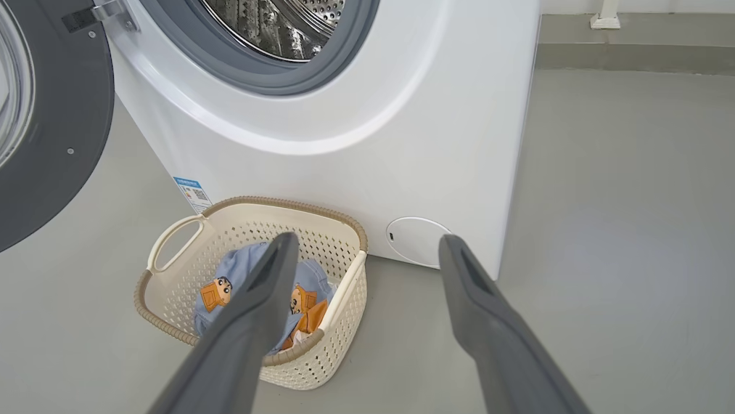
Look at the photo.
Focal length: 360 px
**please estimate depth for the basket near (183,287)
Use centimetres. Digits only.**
51.8

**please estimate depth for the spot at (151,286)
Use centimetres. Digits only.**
47.0

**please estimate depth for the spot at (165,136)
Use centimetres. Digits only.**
56.2

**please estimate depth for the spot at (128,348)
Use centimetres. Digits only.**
55.5

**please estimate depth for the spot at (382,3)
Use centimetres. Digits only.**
31.3

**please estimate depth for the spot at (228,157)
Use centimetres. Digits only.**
53.7

